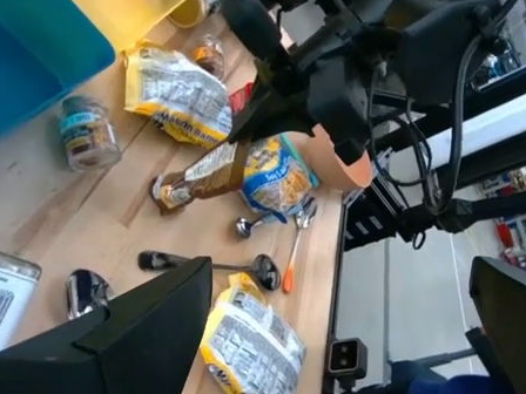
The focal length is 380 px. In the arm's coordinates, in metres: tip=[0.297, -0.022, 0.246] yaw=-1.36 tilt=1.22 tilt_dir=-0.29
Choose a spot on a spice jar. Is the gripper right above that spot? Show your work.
Spice jar: pixel (86, 129)
Where the gripper would land: (0, 379)
Error right in the picture ≈ -0.025 m (measured in the arm's xy plane; from this camera angle, the point appears right of the landing spot)
Error up in the picture ≈ 0.183 m
Picture right, in the arm's axes = (cos(yaw), sin(yaw)) = (cos(-1.36), sin(-1.36)) = (0.209, -0.978)
Picture up, in the arm's axes = (-sin(yaw), cos(yaw)) = (0.978, 0.209)
Move = error right × picture right + error up × picture up = -0.025 × (0.209, -0.978) + 0.183 × (0.978, 0.209) = (0.174, 0.063) m
Target = tip + move = (0.297, -0.022) + (0.174, 0.063) = (0.471, 0.041) m
Length of the move = √(0.174² + 0.063²) = 0.185 m
Lined up (within 0.02 m)? 0.185 ≥ 0.02, so no
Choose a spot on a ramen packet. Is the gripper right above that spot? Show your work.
Ramen packet: pixel (177, 94)
Where the gripper would land: (0, 379)
Error right in the picture ≈ 0.036 m
Error up in the picture ≈ 0.282 m
Picture right, in the arm's axes = (cos(yaw), sin(yaw)) = (cos(-1.36), sin(-1.36)) = (0.209, -0.978)
Picture up, in the arm's axes = (-sin(yaw), cos(yaw)) = (0.978, 0.209)
Move = error right × picture right + error up × picture up = 0.036 × (0.209, -0.978) + 0.282 × (0.978, 0.209) = (0.283, 0.024) m
Target = tip + move = (0.297, -0.022) + (0.283, 0.024) = (0.580, 0.002) m
Length of the move = √(0.283² + 0.024²) = 0.284 m
Lined up (within 0.02 m)? 0.284 ≥ 0.02, so no
